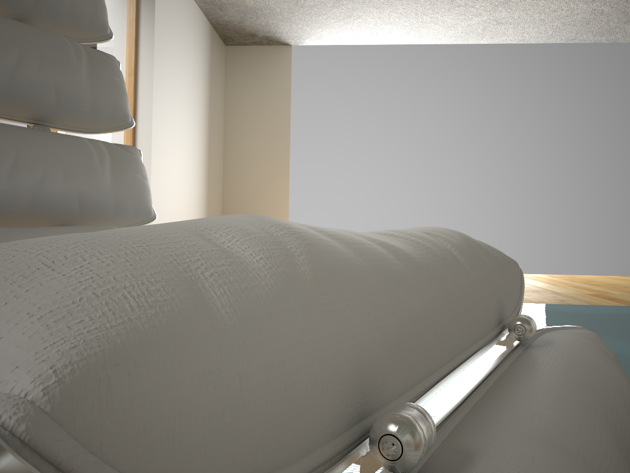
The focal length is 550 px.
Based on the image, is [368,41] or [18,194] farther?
[368,41]

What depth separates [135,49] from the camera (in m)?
3.92

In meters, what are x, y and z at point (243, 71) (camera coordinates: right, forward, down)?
(-0.79, 6.03, -1.64)

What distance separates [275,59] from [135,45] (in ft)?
7.59

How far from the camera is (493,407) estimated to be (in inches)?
11.2

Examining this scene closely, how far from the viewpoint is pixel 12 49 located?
0.68 m

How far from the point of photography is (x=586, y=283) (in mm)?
4665

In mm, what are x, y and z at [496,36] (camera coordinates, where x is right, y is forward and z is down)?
(1870, 5630, -1892)

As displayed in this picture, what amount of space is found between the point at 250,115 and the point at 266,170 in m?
0.63

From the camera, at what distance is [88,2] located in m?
0.84

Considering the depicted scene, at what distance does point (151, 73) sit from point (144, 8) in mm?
480

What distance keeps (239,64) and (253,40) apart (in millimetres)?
317

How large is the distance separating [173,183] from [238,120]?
1.83 metres

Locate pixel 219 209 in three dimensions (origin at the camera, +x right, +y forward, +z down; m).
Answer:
(-1.03, 5.91, -0.11)

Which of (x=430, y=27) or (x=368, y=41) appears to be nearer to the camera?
(x=430, y=27)

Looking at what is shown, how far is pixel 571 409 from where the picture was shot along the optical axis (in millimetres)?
297

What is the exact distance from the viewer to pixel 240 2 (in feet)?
16.1

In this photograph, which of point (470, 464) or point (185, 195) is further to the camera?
point (185, 195)

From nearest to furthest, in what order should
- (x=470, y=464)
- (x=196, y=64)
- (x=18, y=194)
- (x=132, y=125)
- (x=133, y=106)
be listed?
(x=470, y=464) → (x=18, y=194) → (x=132, y=125) → (x=133, y=106) → (x=196, y=64)

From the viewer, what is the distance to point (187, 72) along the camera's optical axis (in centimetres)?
471

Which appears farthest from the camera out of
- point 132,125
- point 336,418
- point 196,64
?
point 196,64

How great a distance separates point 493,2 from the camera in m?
4.82

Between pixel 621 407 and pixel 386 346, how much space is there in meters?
0.22
